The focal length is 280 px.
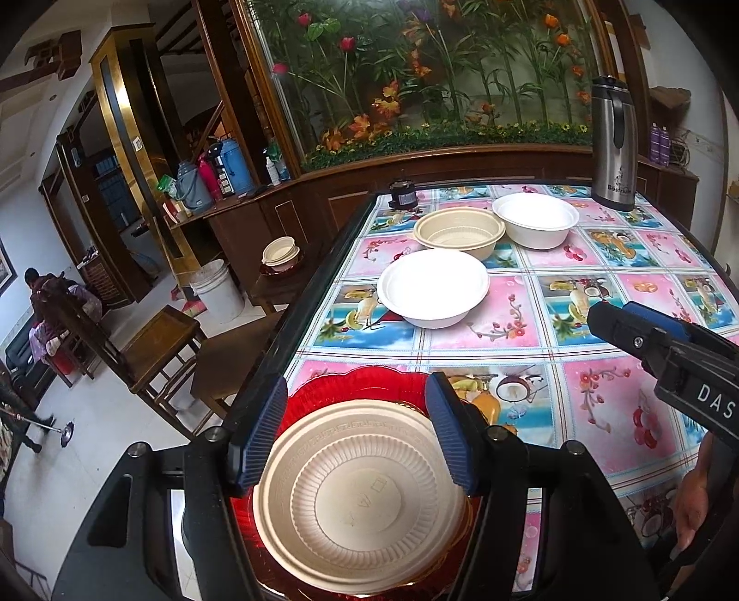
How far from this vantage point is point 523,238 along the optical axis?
372mm

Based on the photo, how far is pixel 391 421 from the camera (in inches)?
7.85

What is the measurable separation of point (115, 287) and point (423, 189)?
3999 millimetres

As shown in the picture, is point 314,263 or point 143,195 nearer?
point 314,263

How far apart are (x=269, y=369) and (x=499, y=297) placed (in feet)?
0.999

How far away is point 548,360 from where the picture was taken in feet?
0.790

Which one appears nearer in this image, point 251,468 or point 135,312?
point 251,468

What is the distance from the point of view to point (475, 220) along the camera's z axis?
44.9 centimetres

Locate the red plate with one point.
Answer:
(356, 382)

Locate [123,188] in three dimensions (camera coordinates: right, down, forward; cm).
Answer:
(-386.7, -190.1, 327.1)

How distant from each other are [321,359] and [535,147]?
54.34 inches

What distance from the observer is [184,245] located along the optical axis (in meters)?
1.836

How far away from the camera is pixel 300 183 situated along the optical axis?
144.7 centimetres

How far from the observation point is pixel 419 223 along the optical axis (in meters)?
0.451

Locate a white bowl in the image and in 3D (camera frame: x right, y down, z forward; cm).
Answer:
(433, 287), at (10.5, -2.1, 37.3)

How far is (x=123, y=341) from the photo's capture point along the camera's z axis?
2.243m

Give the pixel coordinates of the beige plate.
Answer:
[365, 499]

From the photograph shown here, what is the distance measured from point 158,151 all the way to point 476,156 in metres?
2.071

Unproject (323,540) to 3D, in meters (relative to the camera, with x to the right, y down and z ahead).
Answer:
(-0.025, 0.180, 0.160)

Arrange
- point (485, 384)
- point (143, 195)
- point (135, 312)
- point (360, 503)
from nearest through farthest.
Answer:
point (360, 503)
point (485, 384)
point (143, 195)
point (135, 312)
